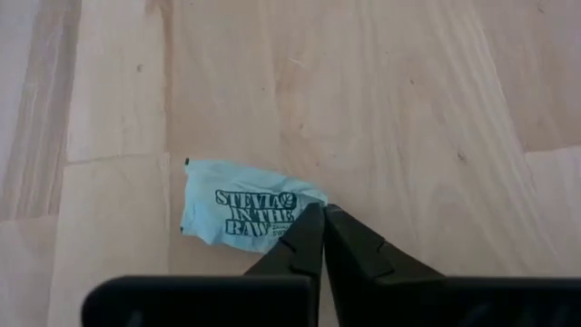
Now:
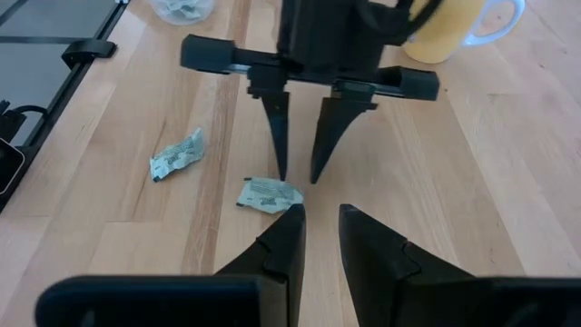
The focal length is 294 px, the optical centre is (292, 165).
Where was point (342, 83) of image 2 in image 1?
moved
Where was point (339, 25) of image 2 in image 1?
moved
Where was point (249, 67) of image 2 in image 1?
moved
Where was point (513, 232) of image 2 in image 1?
out of view
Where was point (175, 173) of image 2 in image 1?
out of view
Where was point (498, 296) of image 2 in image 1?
on the gripper
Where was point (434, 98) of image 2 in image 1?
moved
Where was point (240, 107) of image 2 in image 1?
out of view
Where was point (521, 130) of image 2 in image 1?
out of view
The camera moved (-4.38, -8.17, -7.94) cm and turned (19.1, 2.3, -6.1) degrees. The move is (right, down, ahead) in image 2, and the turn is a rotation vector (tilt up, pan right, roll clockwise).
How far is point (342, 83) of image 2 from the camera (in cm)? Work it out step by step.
In image 1: it moved, so can't triangulate
Depth ≈ 20.6 cm
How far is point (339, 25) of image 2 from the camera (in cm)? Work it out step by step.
In image 1: it moved, so can't triangulate
Depth ≈ 16.7 cm
